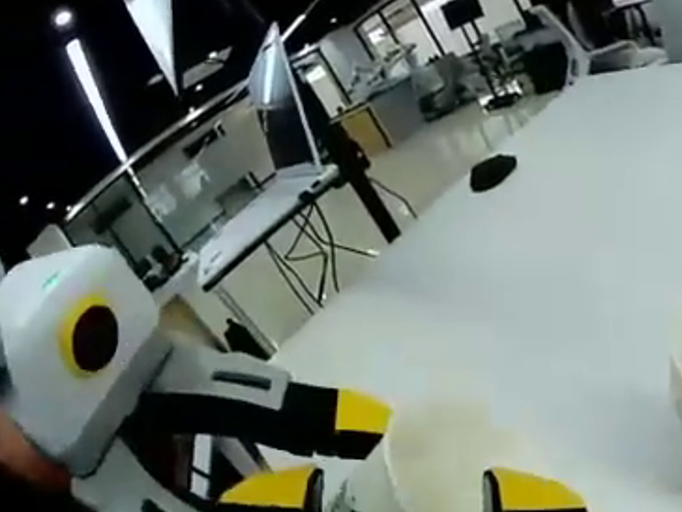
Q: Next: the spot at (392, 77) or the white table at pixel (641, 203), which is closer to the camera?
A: It's the white table at pixel (641, 203).
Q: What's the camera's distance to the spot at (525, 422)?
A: 24.6 centimeters, roughly.
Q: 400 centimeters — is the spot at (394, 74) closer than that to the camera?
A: Nope.
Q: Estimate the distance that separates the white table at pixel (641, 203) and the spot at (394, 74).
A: 521.6 centimeters or so.
